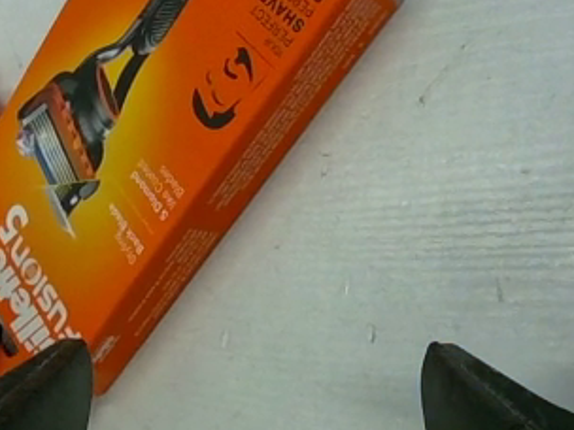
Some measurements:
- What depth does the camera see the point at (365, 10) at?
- 21.1 cm
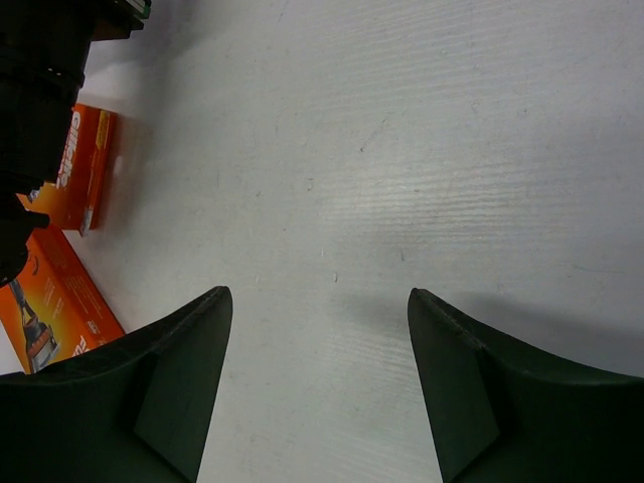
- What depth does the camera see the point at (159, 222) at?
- 28.6 cm
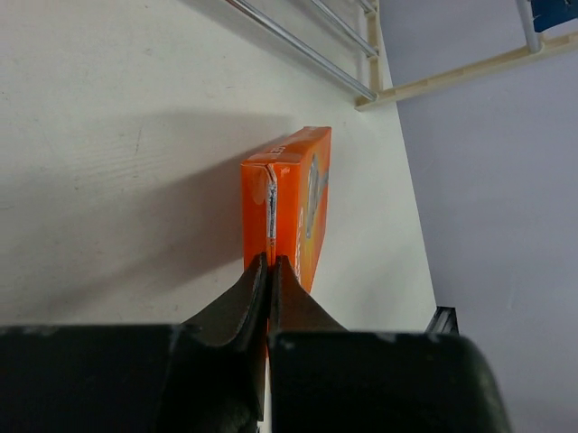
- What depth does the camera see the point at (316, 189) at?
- 20.6 cm
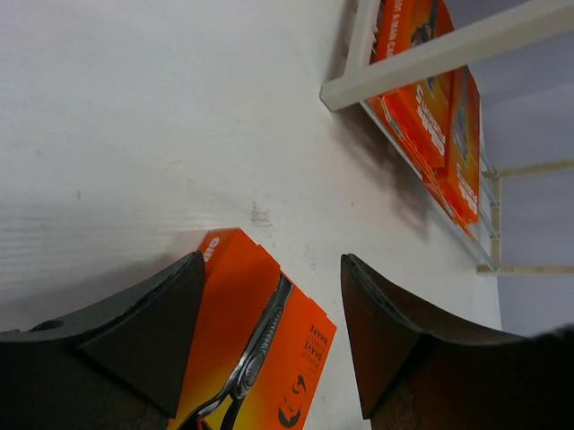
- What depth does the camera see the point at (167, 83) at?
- 17.2 cm
